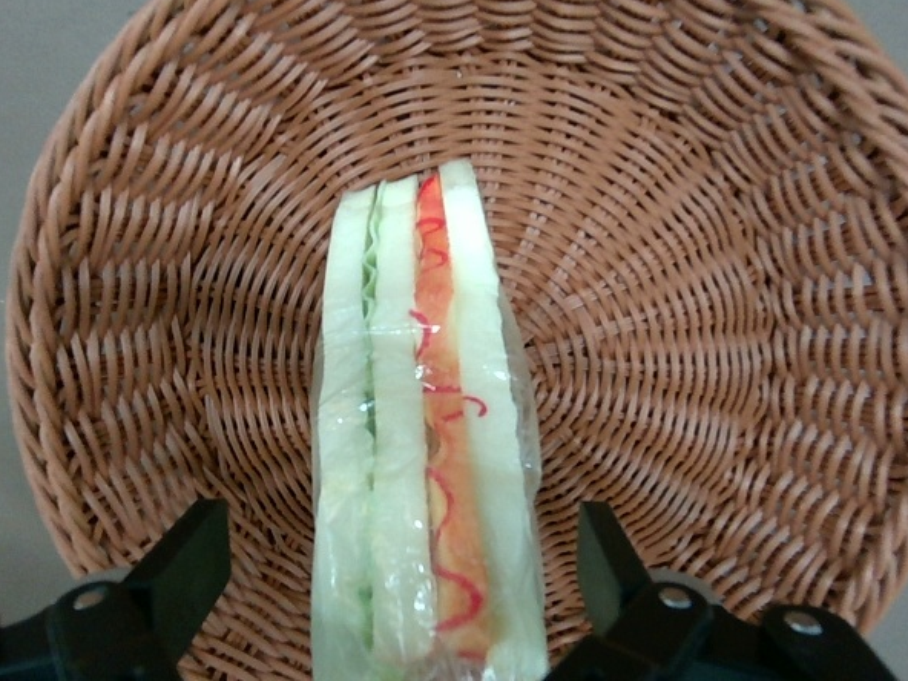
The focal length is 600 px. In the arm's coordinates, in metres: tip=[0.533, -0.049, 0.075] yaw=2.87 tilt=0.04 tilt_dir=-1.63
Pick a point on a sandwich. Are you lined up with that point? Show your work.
Sandwich: pixel (425, 451)
Going straight down, the gripper lands at: (407, 511)
Error right in the image ≈ 0.007 m
Error up in the image ≈ 0.028 m
Image right, in the arm's axes = (cos(yaw), sin(yaw)) = (cos(2.87), sin(2.87)) = (-0.963, 0.268)
Image up, in the arm's axes = (-sin(yaw), cos(yaw)) = (-0.268, -0.963)
Move = error right × image right + error up × image up = 0.007 × (-0.963, 0.268) + 0.028 × (-0.268, -0.963) = (-0.014, -0.025) m
Goal = tip + move = (0.533, -0.049) + (-0.014, -0.025) = (0.519, -0.074) m
Length of the move = √((-0.014)² + (-0.025)²) = 0.029 m
Lined up (within 0.02 m)? 0.029 ≥ 0.02, so no
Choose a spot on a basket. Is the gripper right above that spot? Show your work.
Basket: pixel (694, 220)
Going straight down, the gripper lands at: (407, 511)
Error right in the image ≈ 0.098 m
Error up in the image ≈ 0.080 m
Image right, in the arm's axes = (cos(yaw), sin(yaw)) = (cos(2.87), sin(2.87)) = (-0.963, 0.268)
Image up, in the arm's axes = (-sin(yaw), cos(yaw)) = (-0.268, -0.963)
Move = error right × image right + error up × image up = 0.098 × (-0.963, 0.268) + 0.080 × (-0.268, -0.963) = (-0.116, -0.051) m
Goal = tip + move = (0.533, -0.049) + (-0.116, -0.051) = (0.417, -0.100) m
Length of the move = √((-0.116)² + (-0.051)²) = 0.127 m
Lined up (within 0.02 m)? 0.127 ≥ 0.02, so no
